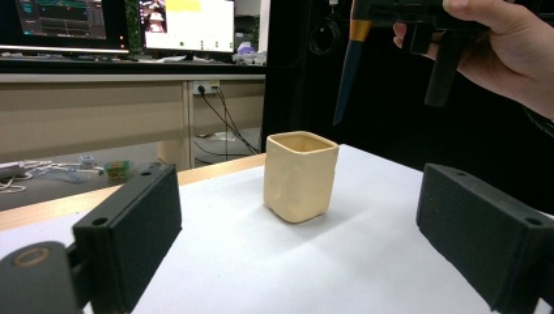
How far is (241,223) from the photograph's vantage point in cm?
39.5

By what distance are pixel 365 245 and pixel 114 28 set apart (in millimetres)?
1833

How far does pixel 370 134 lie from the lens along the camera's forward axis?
1.338 metres

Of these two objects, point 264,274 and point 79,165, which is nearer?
point 264,274

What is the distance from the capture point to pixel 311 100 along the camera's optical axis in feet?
5.049

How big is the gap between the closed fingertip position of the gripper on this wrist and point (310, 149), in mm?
326

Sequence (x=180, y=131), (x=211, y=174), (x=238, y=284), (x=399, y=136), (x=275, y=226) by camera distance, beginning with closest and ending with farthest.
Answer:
(x=238, y=284), (x=275, y=226), (x=211, y=174), (x=399, y=136), (x=180, y=131)

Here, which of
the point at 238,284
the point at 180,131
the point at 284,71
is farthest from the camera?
the point at 180,131

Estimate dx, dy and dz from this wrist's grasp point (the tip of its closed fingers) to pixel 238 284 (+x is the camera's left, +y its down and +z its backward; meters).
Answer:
(0.049, 0.124, -0.180)

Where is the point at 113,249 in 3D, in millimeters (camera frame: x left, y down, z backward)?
(37, 21, -63)

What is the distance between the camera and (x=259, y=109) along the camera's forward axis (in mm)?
1983

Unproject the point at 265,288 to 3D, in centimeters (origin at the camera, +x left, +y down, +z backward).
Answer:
(1.1, 13.5, -29.1)

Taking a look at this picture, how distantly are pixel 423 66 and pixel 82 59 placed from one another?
165.3cm

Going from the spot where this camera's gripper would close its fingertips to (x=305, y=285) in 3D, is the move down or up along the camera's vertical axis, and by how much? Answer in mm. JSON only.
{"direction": "down", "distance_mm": 128}

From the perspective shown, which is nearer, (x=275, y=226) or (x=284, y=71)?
(x=275, y=226)

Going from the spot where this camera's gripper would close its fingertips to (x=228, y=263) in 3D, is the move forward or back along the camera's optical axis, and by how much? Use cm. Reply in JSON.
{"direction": "forward", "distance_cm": 20.6}

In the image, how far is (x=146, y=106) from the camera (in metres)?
1.512

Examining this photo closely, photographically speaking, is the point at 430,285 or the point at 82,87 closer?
the point at 430,285

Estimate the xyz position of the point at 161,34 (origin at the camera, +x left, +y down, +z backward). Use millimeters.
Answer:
(712, -755, -1739)

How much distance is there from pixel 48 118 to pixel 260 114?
1.182m

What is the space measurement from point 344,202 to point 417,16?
0.290 metres

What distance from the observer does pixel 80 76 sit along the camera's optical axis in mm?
1196

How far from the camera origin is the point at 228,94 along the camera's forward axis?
5.865 ft

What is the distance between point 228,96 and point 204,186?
1385 mm

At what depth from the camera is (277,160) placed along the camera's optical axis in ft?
1.251

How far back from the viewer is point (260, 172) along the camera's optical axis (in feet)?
1.853

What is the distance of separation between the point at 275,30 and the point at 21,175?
5.826 ft
